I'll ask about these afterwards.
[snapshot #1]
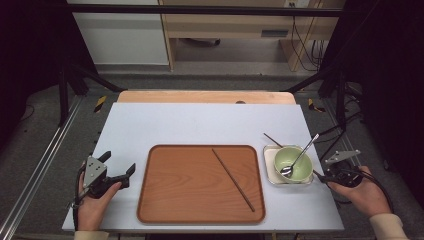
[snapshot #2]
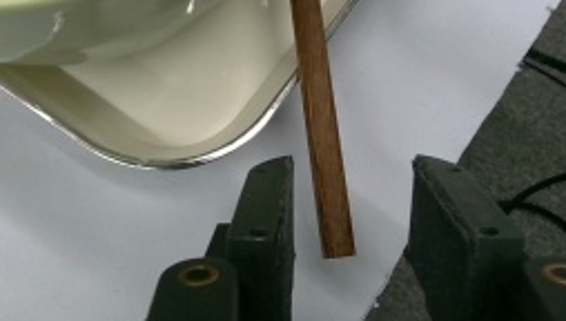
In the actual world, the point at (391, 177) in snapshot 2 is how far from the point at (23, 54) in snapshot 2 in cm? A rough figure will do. around 9 cm
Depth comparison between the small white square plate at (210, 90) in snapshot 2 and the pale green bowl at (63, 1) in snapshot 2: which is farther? the small white square plate
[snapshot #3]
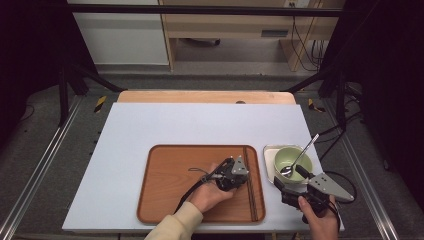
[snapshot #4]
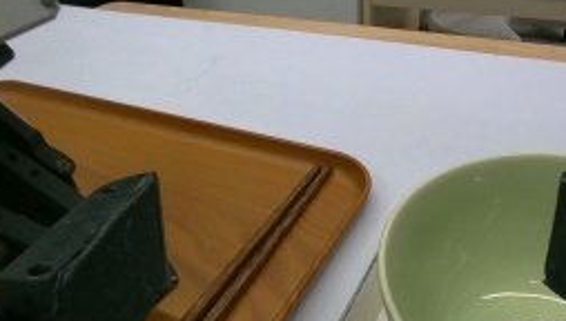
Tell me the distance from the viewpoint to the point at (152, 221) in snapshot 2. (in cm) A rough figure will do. around 13 cm
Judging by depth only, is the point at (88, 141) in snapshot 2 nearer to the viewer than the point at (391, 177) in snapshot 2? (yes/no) yes
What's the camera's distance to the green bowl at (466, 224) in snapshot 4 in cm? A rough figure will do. around 18 cm
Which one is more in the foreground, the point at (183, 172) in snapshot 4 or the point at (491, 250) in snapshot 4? the point at (491, 250) in snapshot 4
